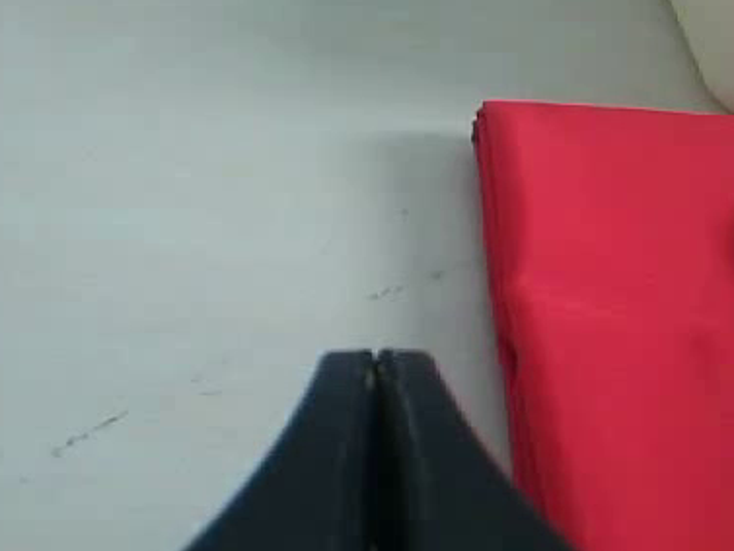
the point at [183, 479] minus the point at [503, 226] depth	-63 millimeters.
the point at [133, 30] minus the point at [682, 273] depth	165 millimeters.
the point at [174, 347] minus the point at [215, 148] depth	-95 millimeters.
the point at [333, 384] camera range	106 millimeters.
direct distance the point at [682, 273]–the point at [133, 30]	338 millimeters.
